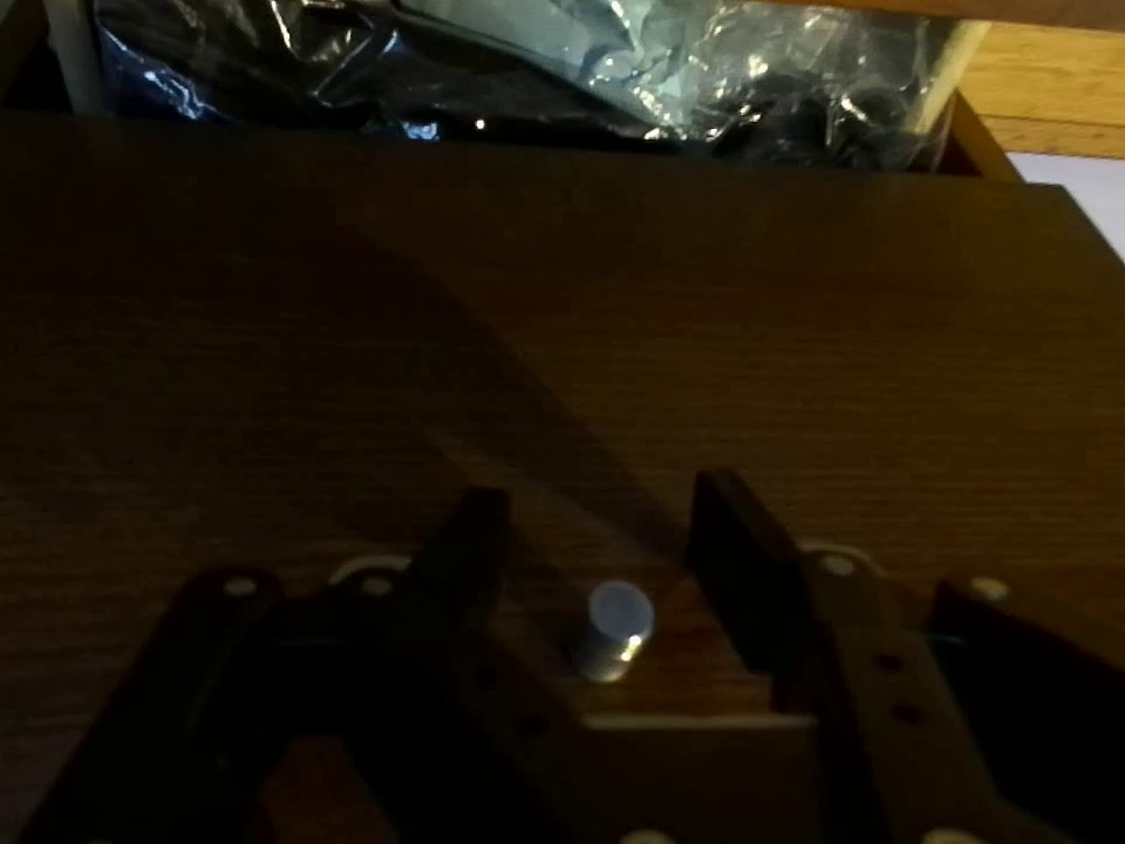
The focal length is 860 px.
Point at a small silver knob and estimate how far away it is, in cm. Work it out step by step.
Location: (616, 617)
Endpoints: (586, 622), (645, 645)
Apparent size = √((645 - 586)² + (645 - 622)²) = 63 px
Real size ≈ 1.1 cm
Distance = focal length · real size / apparent size = 860 · 1.1 / 63 = 15.0 cm
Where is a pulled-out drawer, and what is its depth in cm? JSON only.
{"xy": [493, 281], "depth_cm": 22.2}
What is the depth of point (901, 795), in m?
0.074
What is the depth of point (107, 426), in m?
0.181
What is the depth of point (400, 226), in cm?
23.3
